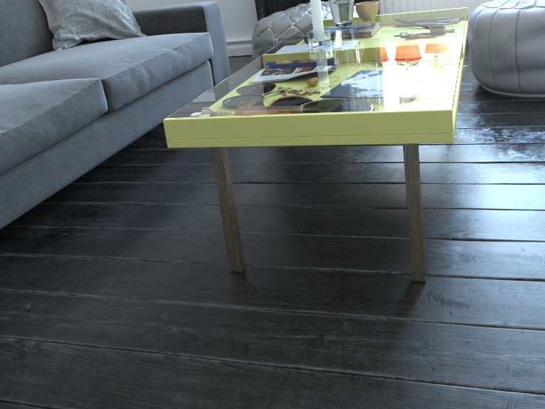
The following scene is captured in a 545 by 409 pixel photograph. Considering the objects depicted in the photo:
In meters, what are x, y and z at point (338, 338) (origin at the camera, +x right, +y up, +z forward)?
(0.13, -0.25, 1.27)

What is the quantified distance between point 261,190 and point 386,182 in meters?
0.38

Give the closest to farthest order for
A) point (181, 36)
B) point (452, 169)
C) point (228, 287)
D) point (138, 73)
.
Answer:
1. point (228, 287)
2. point (452, 169)
3. point (138, 73)
4. point (181, 36)

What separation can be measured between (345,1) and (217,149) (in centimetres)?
111

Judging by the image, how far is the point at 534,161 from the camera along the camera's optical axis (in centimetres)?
196

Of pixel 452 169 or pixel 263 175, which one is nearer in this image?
pixel 452 169

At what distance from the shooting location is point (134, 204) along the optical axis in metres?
2.03

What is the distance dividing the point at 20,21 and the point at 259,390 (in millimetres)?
2264

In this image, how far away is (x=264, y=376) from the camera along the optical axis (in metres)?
1.19

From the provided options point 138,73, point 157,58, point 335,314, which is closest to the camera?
point 335,314

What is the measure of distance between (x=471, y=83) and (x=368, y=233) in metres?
1.53

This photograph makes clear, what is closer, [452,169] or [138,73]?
[452,169]

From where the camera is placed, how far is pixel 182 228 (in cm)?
182

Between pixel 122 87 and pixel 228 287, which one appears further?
pixel 122 87

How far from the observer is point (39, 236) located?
189 centimetres

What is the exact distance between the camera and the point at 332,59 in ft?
26.4

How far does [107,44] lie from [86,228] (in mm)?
1161

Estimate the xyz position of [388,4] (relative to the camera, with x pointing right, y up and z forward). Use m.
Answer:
(0.74, 1.25, 3.93)

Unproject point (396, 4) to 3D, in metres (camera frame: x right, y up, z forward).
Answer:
(0.78, 1.25, 3.91)

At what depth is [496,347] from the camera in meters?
1.19

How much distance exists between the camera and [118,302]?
1.49m

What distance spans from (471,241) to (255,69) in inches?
317

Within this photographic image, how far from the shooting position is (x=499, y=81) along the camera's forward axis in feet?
8.61
